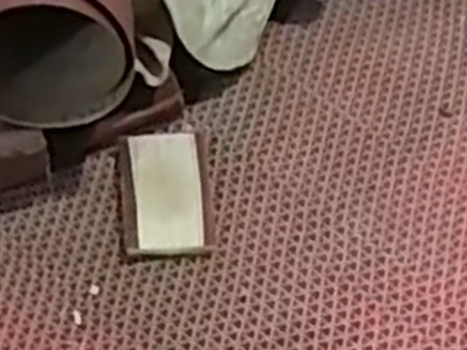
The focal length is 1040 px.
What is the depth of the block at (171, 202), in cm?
46.0
